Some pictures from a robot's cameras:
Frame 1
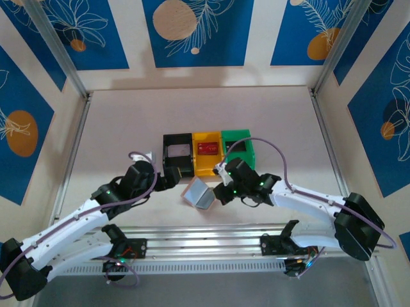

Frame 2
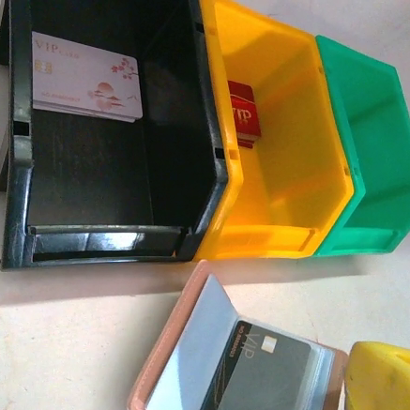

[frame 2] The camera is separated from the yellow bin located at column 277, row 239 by 10.9 in.
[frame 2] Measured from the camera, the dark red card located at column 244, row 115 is 13.3 in away.
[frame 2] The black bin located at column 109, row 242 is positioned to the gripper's left.
